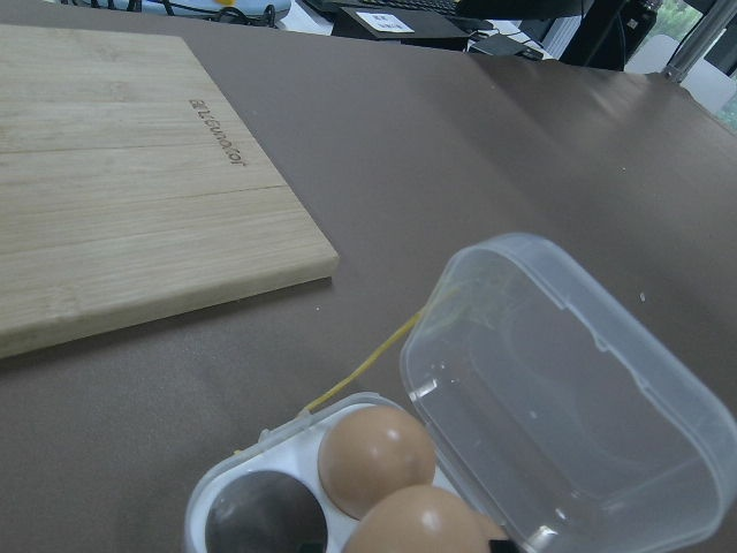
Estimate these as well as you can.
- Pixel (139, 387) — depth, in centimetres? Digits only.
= 23.1
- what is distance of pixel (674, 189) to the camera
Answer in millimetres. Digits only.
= 645
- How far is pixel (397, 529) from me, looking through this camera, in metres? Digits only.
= 0.146
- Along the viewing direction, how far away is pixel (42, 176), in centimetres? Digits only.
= 26.6
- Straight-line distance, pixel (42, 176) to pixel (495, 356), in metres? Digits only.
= 0.235
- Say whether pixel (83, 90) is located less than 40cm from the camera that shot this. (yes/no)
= yes
